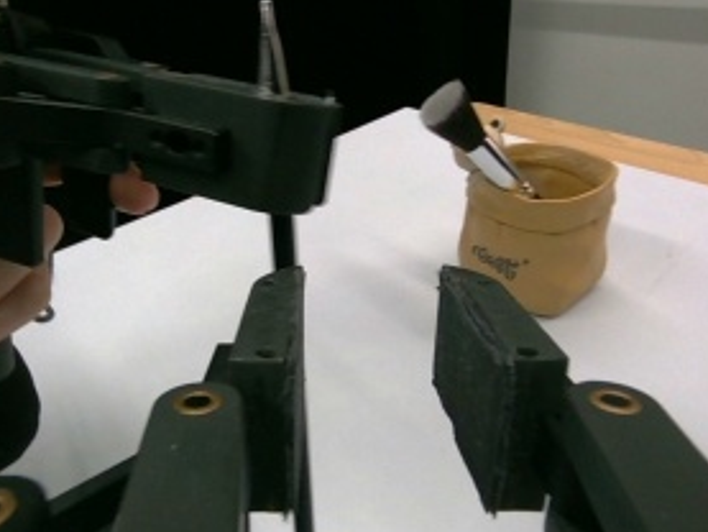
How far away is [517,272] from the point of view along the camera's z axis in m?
0.31

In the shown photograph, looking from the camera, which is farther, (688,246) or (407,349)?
(688,246)

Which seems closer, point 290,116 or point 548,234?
point 290,116

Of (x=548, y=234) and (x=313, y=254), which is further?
(x=313, y=254)

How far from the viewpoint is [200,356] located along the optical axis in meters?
0.34

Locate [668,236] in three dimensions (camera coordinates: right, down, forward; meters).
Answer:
(0.206, -0.019, 0.376)

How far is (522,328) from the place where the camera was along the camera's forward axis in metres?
0.08

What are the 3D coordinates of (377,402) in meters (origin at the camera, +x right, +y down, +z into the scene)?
(0.011, 0.071, 0.289)

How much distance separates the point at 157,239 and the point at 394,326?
0.24 meters

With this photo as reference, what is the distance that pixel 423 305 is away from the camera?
349 millimetres

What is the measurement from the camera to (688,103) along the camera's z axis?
53.50 inches

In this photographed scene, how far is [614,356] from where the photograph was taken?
29.5 cm

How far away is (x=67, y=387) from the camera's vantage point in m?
0.33

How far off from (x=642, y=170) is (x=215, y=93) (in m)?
0.43

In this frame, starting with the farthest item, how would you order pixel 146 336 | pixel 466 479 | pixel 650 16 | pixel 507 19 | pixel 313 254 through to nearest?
pixel 507 19 > pixel 650 16 > pixel 313 254 > pixel 146 336 > pixel 466 479

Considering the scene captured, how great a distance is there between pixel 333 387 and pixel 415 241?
0.15m

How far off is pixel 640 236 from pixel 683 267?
0.04 metres

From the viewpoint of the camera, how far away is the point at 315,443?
0.27 meters

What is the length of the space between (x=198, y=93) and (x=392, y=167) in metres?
0.42

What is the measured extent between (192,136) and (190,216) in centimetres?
40.3

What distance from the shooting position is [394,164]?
0.53m

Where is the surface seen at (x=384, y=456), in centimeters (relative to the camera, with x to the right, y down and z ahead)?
(1.4, 9.0, 26.0)

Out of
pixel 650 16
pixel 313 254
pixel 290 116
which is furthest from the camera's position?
pixel 650 16
